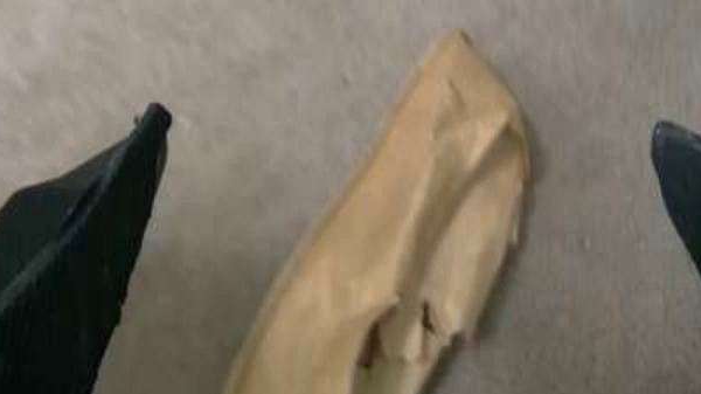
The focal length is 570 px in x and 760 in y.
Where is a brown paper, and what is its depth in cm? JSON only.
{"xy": [389, 280], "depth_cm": 24.0}
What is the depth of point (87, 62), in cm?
40.6
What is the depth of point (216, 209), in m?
0.335
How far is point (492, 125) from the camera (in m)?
0.259
